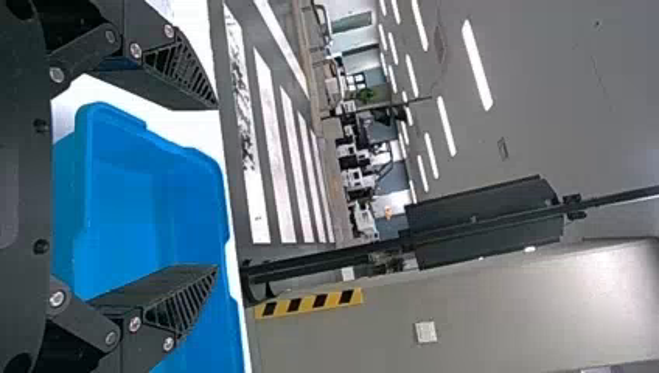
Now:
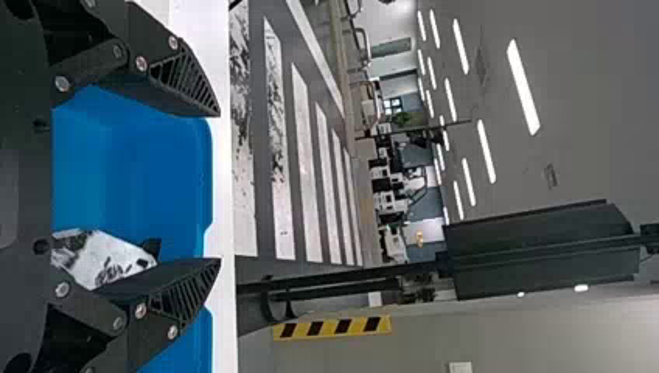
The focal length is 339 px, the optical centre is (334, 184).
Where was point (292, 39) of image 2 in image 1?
[253, 22]
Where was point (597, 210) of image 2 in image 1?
[532, 185]
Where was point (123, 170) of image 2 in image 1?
[161, 207]
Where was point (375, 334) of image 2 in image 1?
[349, 306]
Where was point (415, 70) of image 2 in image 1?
[377, 45]
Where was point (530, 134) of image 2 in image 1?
[485, 110]
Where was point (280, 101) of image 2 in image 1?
[245, 89]
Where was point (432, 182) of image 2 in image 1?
[398, 156]
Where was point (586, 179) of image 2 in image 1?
[532, 151]
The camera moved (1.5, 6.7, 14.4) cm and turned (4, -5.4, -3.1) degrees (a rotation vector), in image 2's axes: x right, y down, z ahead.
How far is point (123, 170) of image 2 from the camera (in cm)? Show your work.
Same point in image 1: (161, 207)
Lens distortion: small
With the camera's turn undone = (161, 207) rotated by (-4, 5.4, 3.1) degrees = (197, 221)
Parallax in x = 197 - 123 = 74 px
Pixels from centre = 197 - 334 = -137 px
Depth = (focal length * move right - pixels from centre * move ahead) / parallax = (339 * 1.5 - (-137) * 14.4) / 74 = (508.5 - (-1972.8)) / 74 = 2481.3 / 74 = 33.5 cm
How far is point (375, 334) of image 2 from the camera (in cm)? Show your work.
Same point in image 1: (349, 306)
Lens distortion: small
With the camera's turn undone = (349, 306) rotated by (-4, 5.4, 3.1) degrees = (375, 336)
Parallax in y = 336 - 334 = 2 px, too small to triangulate
Depth by eye: about 212.3 cm
